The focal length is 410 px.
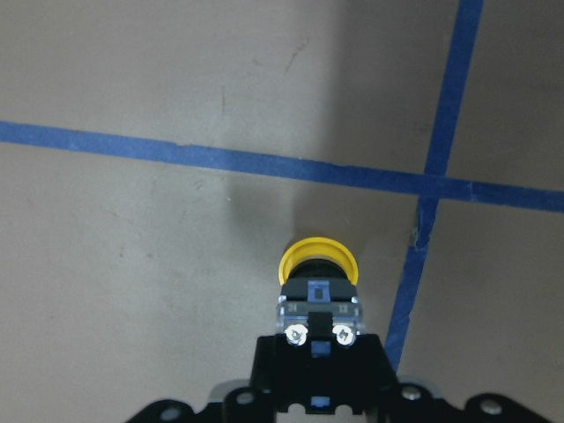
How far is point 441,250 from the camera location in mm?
202

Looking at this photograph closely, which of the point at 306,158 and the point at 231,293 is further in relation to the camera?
the point at 231,293

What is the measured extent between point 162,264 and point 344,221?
95 mm

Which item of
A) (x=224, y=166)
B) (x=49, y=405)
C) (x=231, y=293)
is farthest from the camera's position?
(x=49, y=405)

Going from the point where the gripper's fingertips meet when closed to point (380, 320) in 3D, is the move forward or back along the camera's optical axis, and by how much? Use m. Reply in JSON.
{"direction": "forward", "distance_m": 0.055}

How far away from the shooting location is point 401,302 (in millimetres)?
211

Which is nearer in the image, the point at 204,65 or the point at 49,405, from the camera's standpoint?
the point at 204,65

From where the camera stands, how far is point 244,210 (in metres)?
0.199

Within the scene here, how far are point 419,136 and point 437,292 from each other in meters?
0.081

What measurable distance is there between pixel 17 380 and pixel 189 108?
18.9cm

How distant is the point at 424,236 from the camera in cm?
20.0

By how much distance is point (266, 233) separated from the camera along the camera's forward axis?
0.663 feet

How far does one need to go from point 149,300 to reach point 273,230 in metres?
0.077

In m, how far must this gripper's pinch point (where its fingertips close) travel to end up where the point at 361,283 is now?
0.059

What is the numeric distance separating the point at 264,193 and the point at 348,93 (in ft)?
0.195

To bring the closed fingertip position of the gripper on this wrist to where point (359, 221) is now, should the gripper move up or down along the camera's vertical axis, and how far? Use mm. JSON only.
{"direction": "up", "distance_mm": 53}

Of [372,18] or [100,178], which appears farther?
[100,178]

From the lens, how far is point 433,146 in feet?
0.611

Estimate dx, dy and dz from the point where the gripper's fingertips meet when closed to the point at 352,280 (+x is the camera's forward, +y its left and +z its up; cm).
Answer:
(4.0, -2.1, 2.4)

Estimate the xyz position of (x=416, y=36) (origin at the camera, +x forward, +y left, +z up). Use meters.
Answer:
(0.173, -0.056, 0.075)

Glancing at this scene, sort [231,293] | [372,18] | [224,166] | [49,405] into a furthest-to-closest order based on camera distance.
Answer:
[49,405]
[231,293]
[224,166]
[372,18]

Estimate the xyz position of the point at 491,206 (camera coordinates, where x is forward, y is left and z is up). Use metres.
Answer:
(0.194, -0.098, 0.003)

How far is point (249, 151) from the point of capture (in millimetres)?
190

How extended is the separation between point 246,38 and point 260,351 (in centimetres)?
12.8

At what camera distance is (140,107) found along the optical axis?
0.609 feet

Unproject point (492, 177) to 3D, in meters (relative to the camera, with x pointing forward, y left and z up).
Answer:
(0.190, -0.096, 0.017)

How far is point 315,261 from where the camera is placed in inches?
7.52
